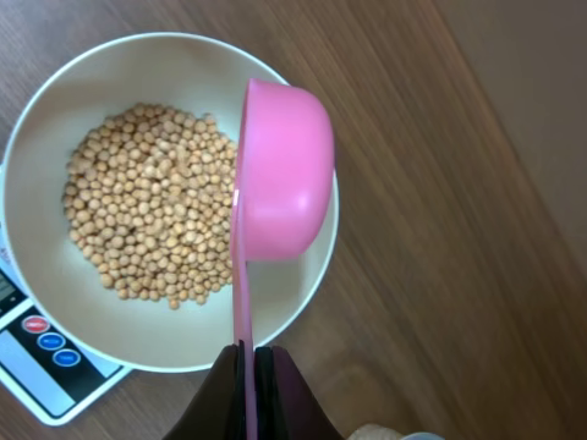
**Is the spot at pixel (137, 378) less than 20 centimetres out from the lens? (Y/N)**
N

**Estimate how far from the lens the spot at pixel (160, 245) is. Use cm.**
23.2

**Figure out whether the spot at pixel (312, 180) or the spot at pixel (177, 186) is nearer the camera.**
spot at pixel (312, 180)

